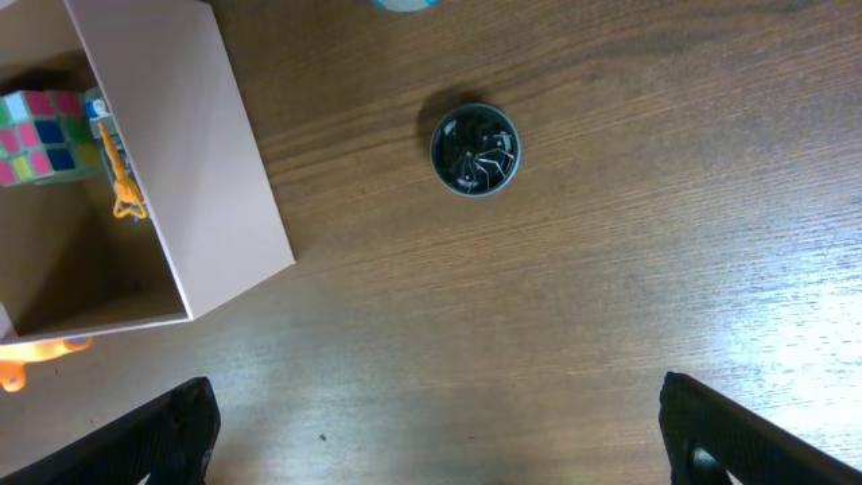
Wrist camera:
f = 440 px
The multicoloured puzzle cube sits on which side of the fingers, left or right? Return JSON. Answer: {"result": "left"}
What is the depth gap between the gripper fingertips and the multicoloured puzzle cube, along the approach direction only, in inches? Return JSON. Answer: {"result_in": 9}
